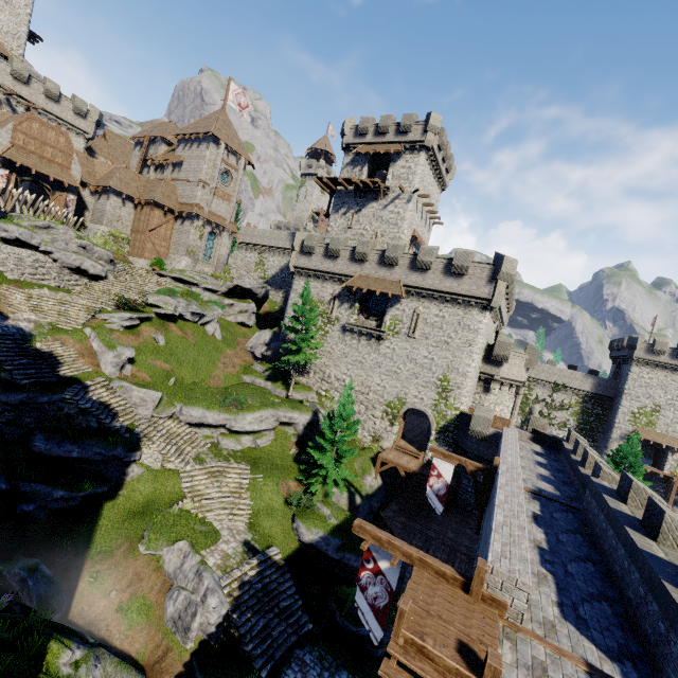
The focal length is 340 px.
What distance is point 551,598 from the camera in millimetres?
9023

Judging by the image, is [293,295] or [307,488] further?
[293,295]

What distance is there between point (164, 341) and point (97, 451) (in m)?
11.9

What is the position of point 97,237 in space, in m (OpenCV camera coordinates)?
(-25.48, -10.70, 35.84)

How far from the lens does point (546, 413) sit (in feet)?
180

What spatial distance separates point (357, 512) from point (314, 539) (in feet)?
17.2

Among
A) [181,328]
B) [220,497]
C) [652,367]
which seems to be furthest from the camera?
[652,367]

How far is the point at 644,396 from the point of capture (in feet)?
155

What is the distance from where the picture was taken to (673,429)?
45562 millimetres

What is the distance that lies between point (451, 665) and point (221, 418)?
2148 cm

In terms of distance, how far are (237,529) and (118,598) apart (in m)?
6.00

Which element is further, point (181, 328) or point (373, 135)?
point (373, 135)

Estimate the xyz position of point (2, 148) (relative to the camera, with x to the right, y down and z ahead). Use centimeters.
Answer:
(-2840, -1606, 2862)

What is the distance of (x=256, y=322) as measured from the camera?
45719 millimetres

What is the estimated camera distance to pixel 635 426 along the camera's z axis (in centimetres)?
4734

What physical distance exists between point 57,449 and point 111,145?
57362 millimetres

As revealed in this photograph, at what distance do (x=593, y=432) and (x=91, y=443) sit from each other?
62717mm

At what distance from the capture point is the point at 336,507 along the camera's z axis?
22.6 metres

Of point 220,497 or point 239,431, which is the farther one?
point 239,431

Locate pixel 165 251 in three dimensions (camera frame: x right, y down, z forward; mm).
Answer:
(-20438, -10312, 40000)

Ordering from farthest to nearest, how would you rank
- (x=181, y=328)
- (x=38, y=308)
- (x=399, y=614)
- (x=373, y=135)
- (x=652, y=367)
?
1. (x=652, y=367)
2. (x=373, y=135)
3. (x=181, y=328)
4. (x=38, y=308)
5. (x=399, y=614)

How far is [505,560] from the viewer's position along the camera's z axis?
8.36 metres

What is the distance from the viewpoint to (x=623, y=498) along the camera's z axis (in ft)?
42.3
